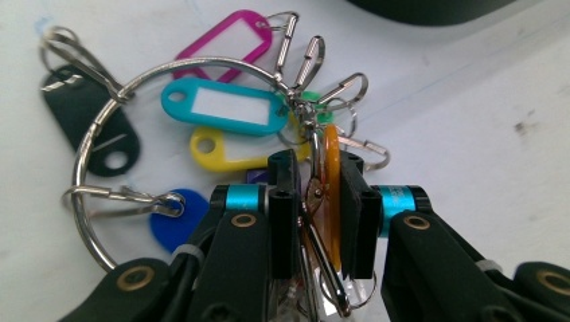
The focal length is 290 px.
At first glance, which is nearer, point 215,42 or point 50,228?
point 50,228

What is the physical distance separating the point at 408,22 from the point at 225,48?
0.302 feet

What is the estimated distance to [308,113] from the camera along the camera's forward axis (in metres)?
0.10

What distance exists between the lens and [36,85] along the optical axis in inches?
4.40

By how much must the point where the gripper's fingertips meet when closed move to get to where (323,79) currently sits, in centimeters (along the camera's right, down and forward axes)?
(0.8, -4.4, 1.9)

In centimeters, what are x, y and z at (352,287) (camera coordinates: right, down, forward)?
(2.3, 4.3, 9.8)

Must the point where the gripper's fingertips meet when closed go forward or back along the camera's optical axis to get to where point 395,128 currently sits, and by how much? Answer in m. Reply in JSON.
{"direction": "forward", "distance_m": 0.020}

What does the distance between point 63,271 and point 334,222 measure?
9.4 centimetres

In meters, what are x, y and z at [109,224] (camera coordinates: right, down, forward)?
(-0.064, 0.023, 0.105)

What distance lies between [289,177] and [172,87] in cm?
5.9

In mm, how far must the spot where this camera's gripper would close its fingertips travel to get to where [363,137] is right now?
35

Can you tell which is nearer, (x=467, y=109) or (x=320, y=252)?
(x=320, y=252)

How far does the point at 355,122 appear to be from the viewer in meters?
0.13

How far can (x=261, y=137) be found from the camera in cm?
11.9

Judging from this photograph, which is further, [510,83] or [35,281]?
[510,83]

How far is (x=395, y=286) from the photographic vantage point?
0.227 ft

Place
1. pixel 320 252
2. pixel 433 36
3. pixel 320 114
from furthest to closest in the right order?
pixel 433 36
pixel 320 114
pixel 320 252

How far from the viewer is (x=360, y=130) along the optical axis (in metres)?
0.13

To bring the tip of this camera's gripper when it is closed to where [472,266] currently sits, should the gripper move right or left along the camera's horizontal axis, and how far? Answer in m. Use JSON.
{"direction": "right", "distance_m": 0.026}

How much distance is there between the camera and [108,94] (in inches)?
4.41

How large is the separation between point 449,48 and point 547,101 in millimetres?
59

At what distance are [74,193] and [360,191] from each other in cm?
9.9

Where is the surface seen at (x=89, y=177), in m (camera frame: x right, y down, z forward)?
(-0.073, 0.006, 0.107)

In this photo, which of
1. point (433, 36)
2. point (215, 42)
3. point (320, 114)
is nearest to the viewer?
point (320, 114)

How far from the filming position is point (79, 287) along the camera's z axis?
0.10 meters

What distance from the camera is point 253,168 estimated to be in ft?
0.37

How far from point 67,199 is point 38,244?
1.7 centimetres
